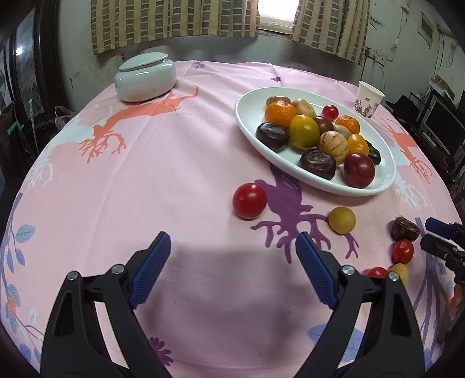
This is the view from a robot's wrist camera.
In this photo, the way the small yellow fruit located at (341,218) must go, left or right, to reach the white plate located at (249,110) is left.
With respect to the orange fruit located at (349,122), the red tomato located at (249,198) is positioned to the left in the frame.
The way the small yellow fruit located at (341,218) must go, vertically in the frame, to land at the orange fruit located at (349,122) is up.
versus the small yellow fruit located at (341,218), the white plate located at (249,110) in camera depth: farther
